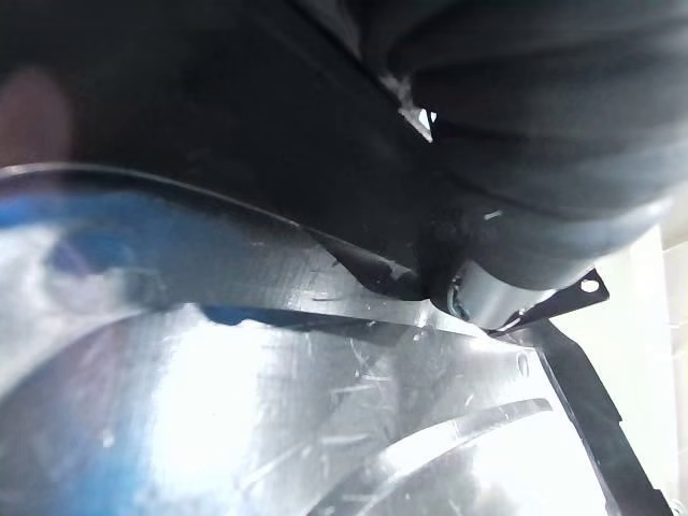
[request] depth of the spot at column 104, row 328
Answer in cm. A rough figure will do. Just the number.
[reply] 7
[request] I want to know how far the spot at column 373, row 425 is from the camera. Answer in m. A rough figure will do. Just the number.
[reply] 0.12
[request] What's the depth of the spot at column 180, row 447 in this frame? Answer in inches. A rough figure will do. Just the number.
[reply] 3
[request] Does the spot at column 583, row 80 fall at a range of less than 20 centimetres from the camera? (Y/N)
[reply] Y.
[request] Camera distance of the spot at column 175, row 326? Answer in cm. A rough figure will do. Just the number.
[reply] 8
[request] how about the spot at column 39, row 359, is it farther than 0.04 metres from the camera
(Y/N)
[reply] Y.
